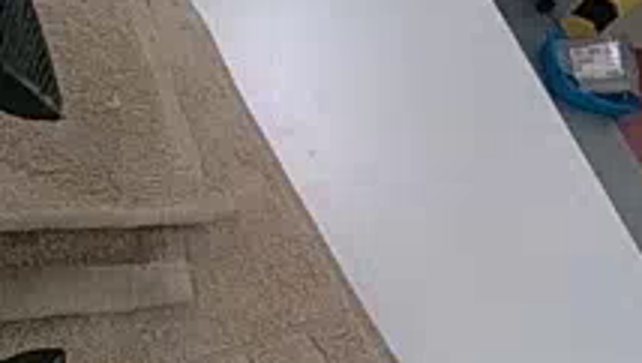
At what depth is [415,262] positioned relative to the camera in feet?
1.00

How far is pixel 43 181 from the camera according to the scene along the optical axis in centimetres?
23.8

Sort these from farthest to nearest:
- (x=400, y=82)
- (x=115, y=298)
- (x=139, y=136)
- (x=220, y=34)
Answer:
(x=400, y=82) → (x=220, y=34) → (x=139, y=136) → (x=115, y=298)

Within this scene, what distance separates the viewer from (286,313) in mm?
256

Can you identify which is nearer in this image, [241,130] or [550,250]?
[241,130]

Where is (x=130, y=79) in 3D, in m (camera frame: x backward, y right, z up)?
(-0.281, -0.082, 0.044)

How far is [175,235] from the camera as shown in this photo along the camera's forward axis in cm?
25.2

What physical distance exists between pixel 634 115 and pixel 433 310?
2129mm

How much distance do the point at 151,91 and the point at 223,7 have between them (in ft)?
0.26

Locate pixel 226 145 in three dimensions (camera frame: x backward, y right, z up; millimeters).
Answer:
(-287, -42, 15)

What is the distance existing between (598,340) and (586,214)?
0.265 feet

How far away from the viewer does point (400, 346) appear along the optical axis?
0.28m

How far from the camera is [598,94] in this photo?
6.496 feet

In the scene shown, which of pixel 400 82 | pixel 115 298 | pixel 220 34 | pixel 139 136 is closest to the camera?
pixel 115 298

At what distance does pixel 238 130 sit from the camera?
0.30 metres

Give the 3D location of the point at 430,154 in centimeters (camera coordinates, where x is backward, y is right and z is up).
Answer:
(-35.1, 5.8, 1.4)

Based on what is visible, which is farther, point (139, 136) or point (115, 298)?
point (139, 136)

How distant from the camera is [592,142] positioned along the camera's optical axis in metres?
1.99

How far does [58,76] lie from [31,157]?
1.64 inches

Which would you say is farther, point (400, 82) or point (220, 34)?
point (400, 82)

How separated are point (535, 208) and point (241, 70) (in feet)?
0.58

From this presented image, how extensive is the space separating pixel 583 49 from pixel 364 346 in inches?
76.36

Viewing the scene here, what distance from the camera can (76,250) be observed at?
0.23m
